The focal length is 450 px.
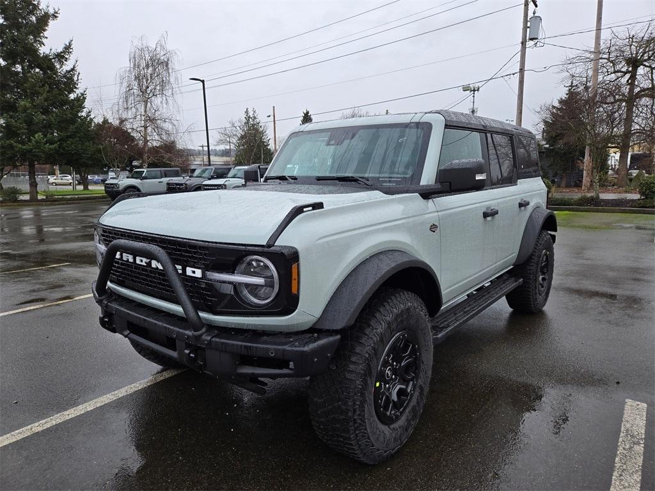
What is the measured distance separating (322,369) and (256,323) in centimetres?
38

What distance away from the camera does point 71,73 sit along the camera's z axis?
26.5m

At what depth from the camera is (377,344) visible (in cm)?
233

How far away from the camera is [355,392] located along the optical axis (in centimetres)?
223

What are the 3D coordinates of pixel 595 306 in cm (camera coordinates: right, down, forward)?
(323, 73, 536)

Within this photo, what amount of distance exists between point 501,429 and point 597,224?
40.8ft

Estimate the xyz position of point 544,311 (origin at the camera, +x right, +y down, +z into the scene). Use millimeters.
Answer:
(2548, 777, 5234)

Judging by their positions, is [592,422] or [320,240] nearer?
[320,240]

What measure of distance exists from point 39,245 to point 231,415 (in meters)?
9.53

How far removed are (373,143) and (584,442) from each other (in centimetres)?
242

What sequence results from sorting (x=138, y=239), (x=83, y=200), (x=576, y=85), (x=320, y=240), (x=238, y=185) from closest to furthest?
(x=320, y=240) < (x=138, y=239) < (x=238, y=185) < (x=576, y=85) < (x=83, y=200)

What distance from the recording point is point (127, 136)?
32656 mm

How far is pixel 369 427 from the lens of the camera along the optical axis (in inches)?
91.7

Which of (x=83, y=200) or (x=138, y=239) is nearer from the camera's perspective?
(x=138, y=239)

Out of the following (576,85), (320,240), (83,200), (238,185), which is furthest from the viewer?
(83,200)

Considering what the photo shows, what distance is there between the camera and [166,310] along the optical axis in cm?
248

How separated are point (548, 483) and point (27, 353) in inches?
168

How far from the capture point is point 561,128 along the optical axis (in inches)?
766

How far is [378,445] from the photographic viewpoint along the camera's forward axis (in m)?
2.40

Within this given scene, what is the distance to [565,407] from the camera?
308cm

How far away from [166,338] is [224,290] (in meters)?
0.51

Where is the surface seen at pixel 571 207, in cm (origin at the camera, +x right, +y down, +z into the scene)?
(935, -146, 1709)

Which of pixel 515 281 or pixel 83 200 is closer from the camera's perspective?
pixel 515 281
